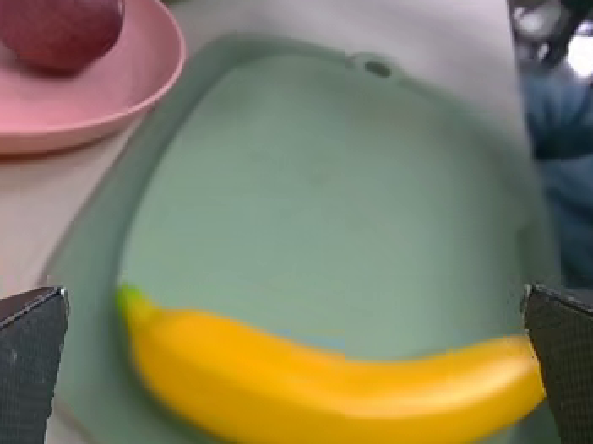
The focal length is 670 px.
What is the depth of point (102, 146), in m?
0.299
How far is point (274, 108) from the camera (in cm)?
35.4
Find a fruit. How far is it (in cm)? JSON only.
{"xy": [279, 399], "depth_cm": 19.1}
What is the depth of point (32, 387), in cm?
8.6
